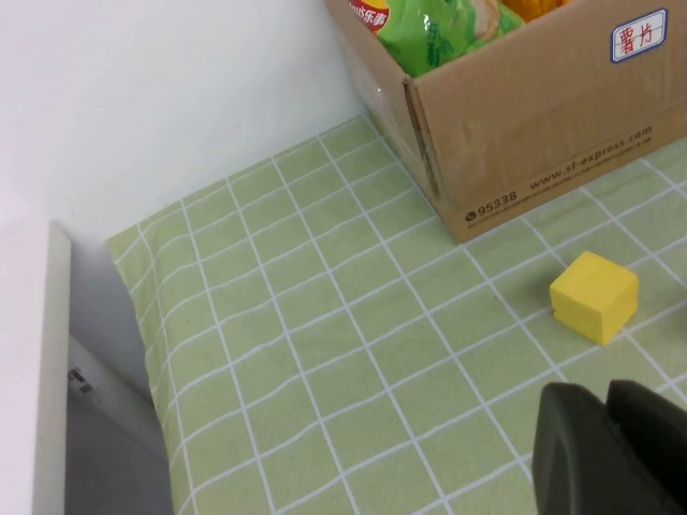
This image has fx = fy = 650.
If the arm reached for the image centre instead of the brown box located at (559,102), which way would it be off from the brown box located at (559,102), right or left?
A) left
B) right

A

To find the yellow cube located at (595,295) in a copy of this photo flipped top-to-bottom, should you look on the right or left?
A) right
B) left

A

